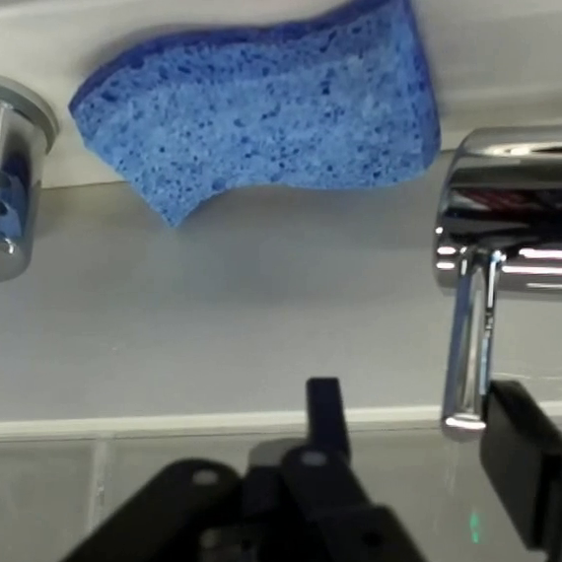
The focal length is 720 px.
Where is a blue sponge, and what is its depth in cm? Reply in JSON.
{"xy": [292, 104], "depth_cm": 22.7}
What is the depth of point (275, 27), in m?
0.216
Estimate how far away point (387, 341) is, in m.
0.256
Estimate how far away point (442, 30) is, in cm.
21.9
